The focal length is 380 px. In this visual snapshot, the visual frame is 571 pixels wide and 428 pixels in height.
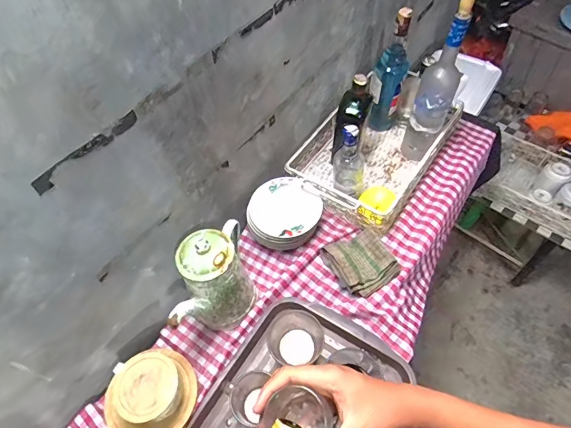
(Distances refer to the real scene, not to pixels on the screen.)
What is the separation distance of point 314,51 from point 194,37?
0.34 metres

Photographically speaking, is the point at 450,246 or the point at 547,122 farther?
the point at 450,246

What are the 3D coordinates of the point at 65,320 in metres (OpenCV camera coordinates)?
(-0.316, 0.153, 0.547)

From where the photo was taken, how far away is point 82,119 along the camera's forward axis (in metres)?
0.43

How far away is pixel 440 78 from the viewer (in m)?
0.76

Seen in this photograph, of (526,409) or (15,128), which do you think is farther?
(526,409)

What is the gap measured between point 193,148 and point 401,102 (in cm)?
56.9

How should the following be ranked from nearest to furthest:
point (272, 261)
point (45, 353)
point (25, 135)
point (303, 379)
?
point (303, 379), point (25, 135), point (45, 353), point (272, 261)

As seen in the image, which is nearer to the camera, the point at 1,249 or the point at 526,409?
the point at 1,249

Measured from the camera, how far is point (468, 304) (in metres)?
1.53

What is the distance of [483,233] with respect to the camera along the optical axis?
1698 mm

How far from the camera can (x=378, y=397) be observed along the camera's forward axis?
34.9cm

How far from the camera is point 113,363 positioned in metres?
0.70

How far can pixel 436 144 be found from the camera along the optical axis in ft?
2.75

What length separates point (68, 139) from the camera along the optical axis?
0.43 meters

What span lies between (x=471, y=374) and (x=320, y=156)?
3.320 ft

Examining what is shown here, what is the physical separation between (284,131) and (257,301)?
1.179ft

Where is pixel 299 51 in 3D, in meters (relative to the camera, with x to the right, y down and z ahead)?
(0.026, -0.312, 0.732)

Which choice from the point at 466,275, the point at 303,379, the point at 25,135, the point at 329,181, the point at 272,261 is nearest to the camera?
the point at 303,379

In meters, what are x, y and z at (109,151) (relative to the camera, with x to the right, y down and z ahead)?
(-0.223, -0.079, 0.482)

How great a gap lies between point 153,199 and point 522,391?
1.43m

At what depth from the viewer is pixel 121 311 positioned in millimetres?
649

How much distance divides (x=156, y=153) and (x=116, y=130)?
7.8cm
